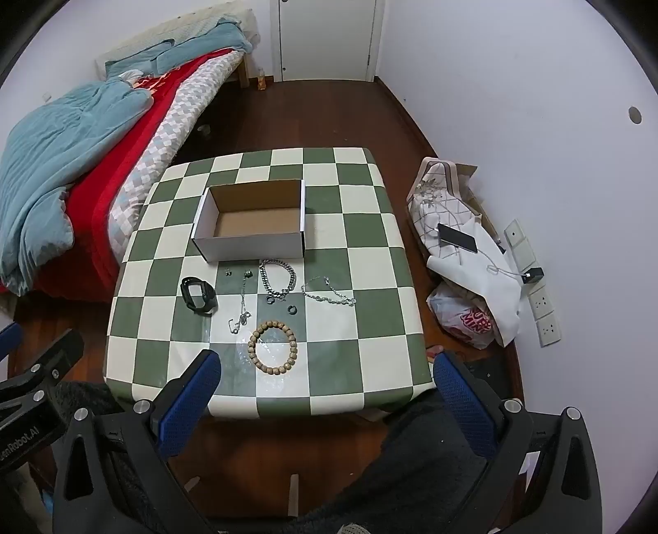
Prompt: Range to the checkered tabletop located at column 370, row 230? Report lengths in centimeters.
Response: 45.2 cm from the camera.

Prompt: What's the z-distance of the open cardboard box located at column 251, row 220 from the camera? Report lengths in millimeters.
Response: 450 mm or so.

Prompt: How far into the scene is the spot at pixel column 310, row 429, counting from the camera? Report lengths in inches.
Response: About 26.1 in from the camera.

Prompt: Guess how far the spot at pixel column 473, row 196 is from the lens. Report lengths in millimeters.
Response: Its depth is about 867 mm.

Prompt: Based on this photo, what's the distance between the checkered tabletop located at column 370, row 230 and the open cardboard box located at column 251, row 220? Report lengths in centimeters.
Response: I'd say 22.1 cm.

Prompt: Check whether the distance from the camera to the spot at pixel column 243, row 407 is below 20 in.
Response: yep

